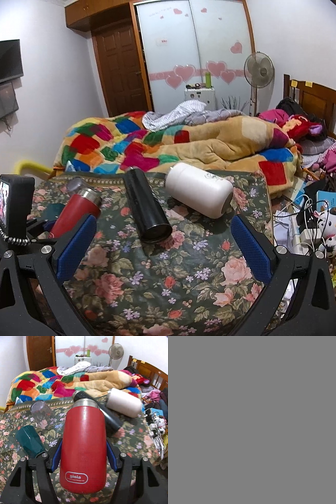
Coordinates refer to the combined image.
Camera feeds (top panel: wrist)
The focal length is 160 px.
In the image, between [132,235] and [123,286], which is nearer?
[123,286]

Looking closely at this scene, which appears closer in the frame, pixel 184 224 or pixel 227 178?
pixel 184 224

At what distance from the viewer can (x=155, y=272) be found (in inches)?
9.30

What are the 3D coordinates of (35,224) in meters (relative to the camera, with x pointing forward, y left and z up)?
(0.162, 0.195, -0.083)

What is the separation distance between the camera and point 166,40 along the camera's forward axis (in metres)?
1.540

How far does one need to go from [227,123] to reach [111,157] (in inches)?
23.15

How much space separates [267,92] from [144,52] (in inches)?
63.74

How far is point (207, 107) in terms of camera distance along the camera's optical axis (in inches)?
67.15

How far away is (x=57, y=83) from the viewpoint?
1392 mm

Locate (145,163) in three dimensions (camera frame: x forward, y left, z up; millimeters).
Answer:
(674, 95, 21)

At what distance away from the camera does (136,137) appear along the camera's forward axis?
859mm

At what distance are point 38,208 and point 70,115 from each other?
1732 millimetres

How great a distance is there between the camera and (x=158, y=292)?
20.5 centimetres

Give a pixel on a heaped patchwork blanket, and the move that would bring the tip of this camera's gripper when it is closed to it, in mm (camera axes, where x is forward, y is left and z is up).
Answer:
(167, 145), offset (636, -2, 149)

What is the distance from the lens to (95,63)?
7.029ft

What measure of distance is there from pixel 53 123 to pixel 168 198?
1749 mm

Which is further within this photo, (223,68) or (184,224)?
(223,68)

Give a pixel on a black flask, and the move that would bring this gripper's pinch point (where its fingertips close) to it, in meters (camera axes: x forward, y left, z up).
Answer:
(145, 207), offset (0.163, 0.038, -0.034)

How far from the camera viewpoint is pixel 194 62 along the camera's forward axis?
66.60 inches

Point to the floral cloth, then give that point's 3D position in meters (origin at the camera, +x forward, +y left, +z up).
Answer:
(167, 279), at (0.224, -0.001, -0.189)

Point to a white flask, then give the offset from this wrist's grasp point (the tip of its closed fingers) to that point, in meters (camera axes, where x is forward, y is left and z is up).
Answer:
[201,191], offset (0.161, -0.065, -0.004)
